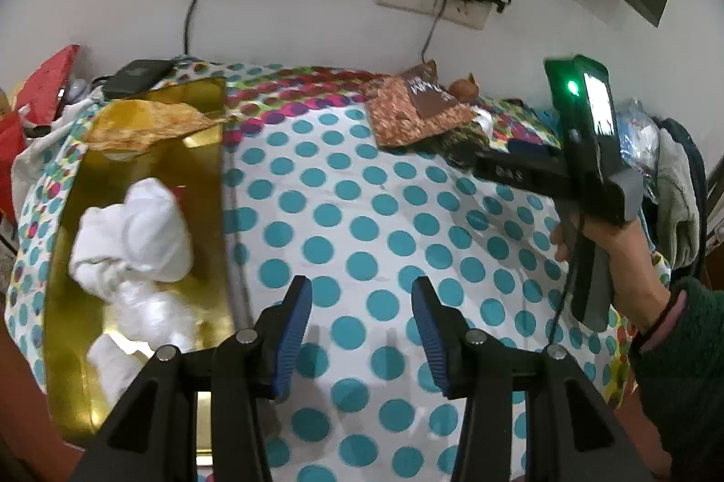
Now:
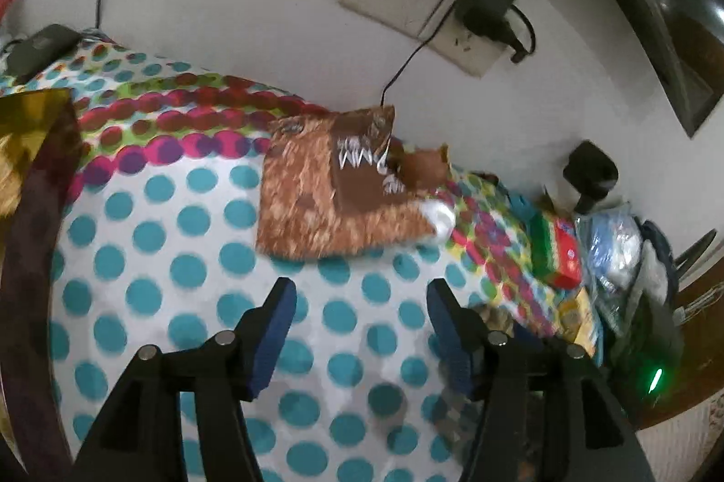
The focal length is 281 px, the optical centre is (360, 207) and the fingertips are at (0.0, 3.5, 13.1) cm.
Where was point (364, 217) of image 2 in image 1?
[436, 117]
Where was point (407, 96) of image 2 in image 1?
[439, 54]
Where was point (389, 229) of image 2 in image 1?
[452, 120]
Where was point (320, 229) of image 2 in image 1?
[413, 128]
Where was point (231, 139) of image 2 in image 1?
[336, 98]
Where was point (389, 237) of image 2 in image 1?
[453, 123]
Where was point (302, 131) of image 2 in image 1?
[383, 83]
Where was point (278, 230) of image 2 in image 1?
[388, 133]
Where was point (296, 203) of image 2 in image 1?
[395, 118]
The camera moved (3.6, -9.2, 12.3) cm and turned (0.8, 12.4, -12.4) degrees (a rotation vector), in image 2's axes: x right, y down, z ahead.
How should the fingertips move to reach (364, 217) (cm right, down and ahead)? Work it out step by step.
In image 1: (436, 117)
Lens distortion: too large to triangulate
Depth ≈ 18.7 cm
Right of the camera = (x - centre x) · depth / focal length = (364 - 360) · 18.7 / 281 = 0.3 cm
Down from the camera = (y - centre y) · depth / focal length = (217 - 207) · 18.7 / 281 = 0.7 cm
From the fingertips = (right, down, depth) - fingertips = (0.3, 0.7, 18.7) - (0.0, 3.5, 13.1) = (0.3, -2.8, 5.6) cm
Between the fingers? no
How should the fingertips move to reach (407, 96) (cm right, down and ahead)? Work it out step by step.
In image 1: (439, 54)
Lens distortion: too large to triangulate
Depth ≈ 29.5 cm
Right of the camera ≈ 5.3 cm
Down from the camera ≈ -12.5 cm
From the fingertips = (right, down, depth) - fingertips = (5.3, -12.5, 29.5) - (0.0, 3.5, 13.1) = (5.3, -16.0, 16.4) cm
Between the fingers? no
